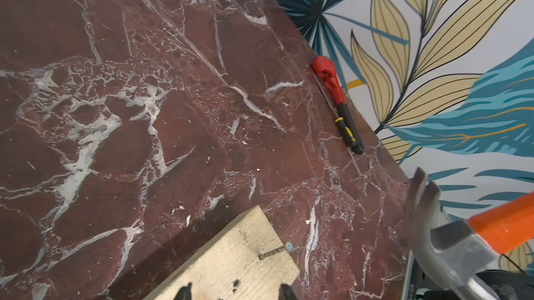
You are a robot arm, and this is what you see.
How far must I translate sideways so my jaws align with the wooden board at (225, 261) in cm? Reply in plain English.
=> I'd say 0.7 cm to the left.
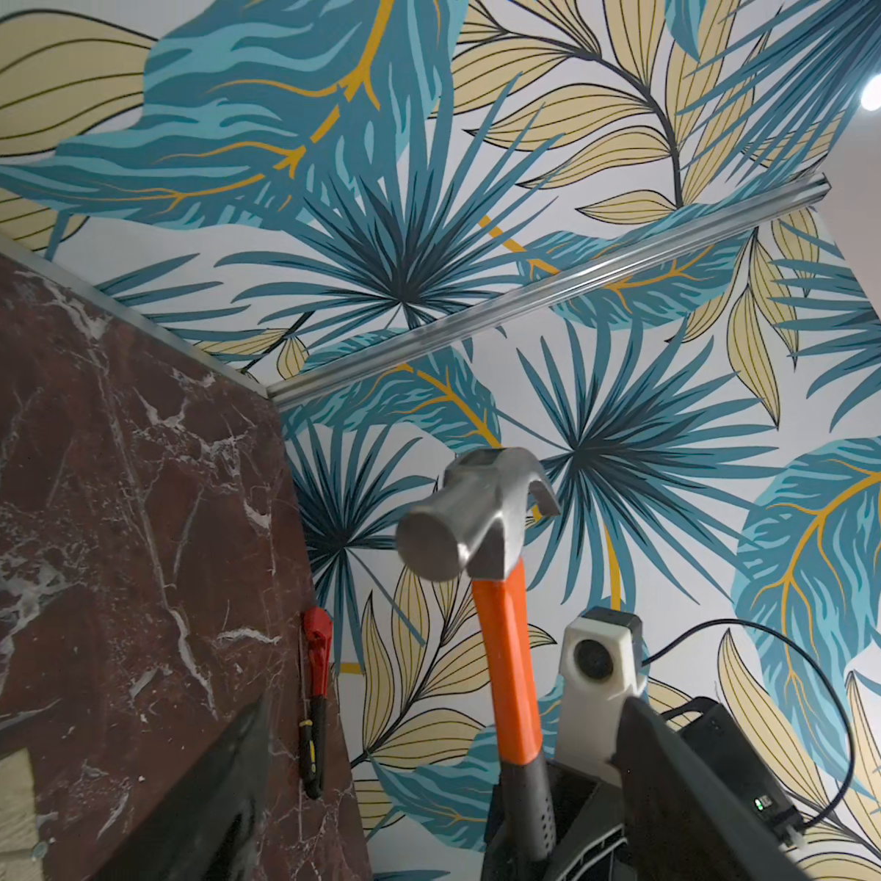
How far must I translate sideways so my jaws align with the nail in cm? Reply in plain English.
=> I'd say 22.0 cm to the left.
